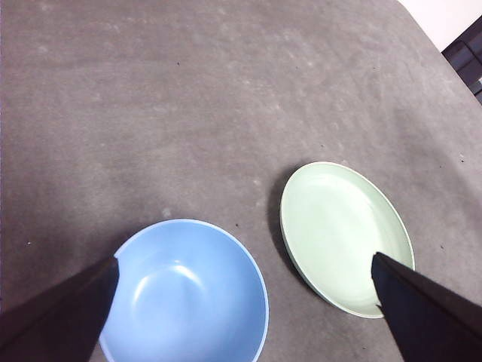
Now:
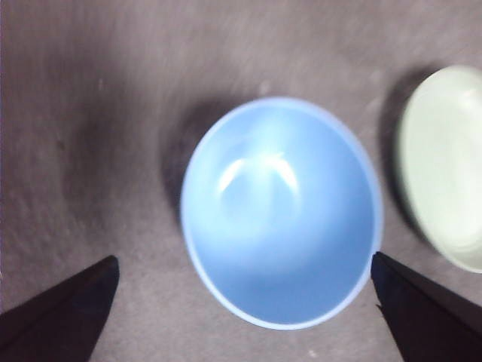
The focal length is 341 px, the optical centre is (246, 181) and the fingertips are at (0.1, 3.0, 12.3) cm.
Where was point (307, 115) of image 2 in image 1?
[200, 228]
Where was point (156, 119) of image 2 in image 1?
[77, 260]
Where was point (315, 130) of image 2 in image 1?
[208, 238]
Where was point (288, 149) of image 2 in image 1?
[189, 257]
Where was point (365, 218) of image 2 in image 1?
[257, 304]
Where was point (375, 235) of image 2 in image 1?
[266, 318]
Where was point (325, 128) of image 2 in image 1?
[216, 236]
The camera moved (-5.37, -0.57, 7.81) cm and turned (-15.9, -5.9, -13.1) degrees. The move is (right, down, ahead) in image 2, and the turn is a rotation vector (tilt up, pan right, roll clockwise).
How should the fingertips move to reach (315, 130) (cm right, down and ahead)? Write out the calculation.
Match in image 1: (208, 238)
Lens distortion: small
Corrected for the turn = (208, 238) rotated by (15.9, 5.9, 13.1) degrees = (242, 137)
Parallax in x = 242 − 315 = -73 px
Pixels from centre = 242 − 246 = -4 px
Depth = (focal length × move right − pixels from centre × move ahead) / parallax = (341 × (-5.37) − (-4) × 7.81) / (-73) = (-1831.17 − (-31.24)) / (-73) = -1799.93 / (-73) = 24.7 cm
Right of the camera = (x − centre x) × depth / focal length = (315 − 246) × 24.7 / 341 = 5.0 cm
Down from the camera = (y − centre y) × depth / focal length = (130 − 181) × 24.7 / 341 = -3.7 cm
From the fingertips = (right, down, depth) − fingertips = (5.0, -3.7, 24.7) − (0.1, 3.0, 12.3) = (4.9, -6.7, 12.4) cm
Between the fingers? no
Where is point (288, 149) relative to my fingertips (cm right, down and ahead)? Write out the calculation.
Match in image 1: (189, 257)
Lens distortion: small
Corrected for the turn = (189, 257) rotated by (15.9, 5.9, 13.1) degrees = (221, 151)
Parallax in x = 221 − 288 = -67 px
Pixels from centre = 221 − 246 = -25 px
Depth = (focal length × move right − pixels from centre × move ahead) / parallax = (341 × (-5.37) − (-25) × 7.81) / (-67) = (-1831.17 − (-195.25)) / (-67) = -1635.92 / (-67) = 24.4 cm
Right of the camera = (x − centre x) × depth / focal length = (288 − 246) × 24.4 / 341 = 3.0 cm
Down from the camera = (y − centre y) × depth / focal length = (149 − 181) × 24.4 / 341 = -2.3 cm
From the fingertips = (right, down, depth) − fingertips = (3.0, -2.3, 24.4) − (0.1, 3.0, 12.3) = (2.9, -5.3, 12.1) cm
Between the fingers? no
